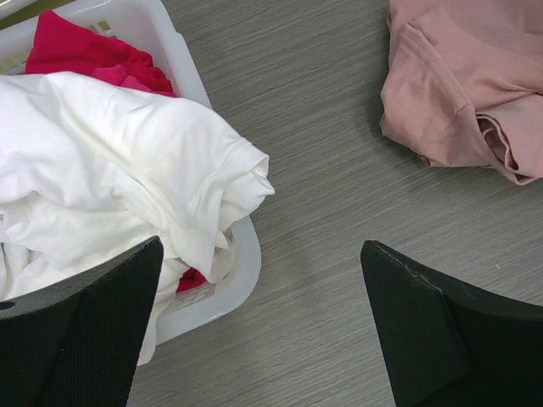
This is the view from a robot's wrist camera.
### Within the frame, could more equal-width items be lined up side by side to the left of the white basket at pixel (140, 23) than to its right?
no

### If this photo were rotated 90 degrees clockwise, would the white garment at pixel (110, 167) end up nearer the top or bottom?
top

